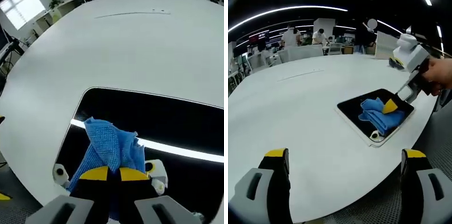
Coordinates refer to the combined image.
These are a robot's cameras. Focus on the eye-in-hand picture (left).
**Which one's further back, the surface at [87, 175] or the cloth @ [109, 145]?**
the cloth @ [109, 145]

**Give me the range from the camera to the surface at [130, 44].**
around 23.3 cm

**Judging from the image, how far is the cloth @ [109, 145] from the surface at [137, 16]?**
around 41.3 cm

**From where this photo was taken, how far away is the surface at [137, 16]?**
around 30.6 cm

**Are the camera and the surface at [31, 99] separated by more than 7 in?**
yes

